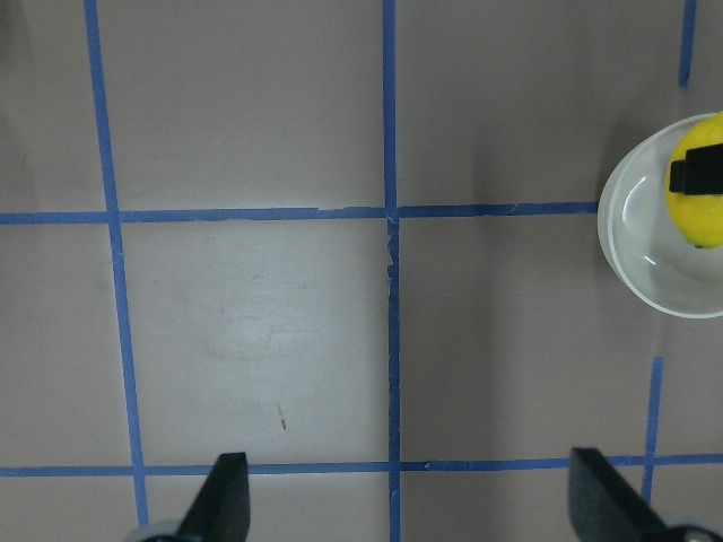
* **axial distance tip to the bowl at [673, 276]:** 12.1 inches.
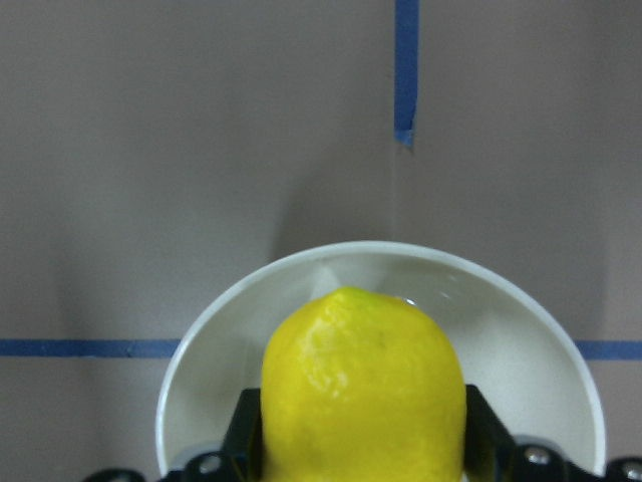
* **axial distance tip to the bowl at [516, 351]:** 1.4 inches.
